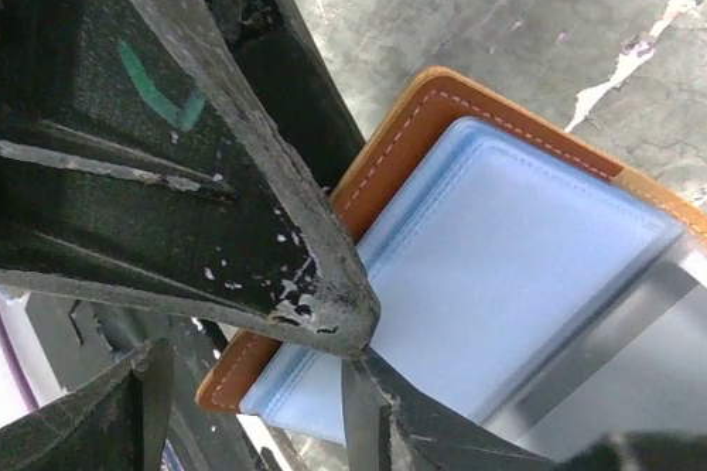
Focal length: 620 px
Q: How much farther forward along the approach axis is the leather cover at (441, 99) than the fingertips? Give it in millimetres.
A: ~18 mm
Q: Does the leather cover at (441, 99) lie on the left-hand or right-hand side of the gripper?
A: right
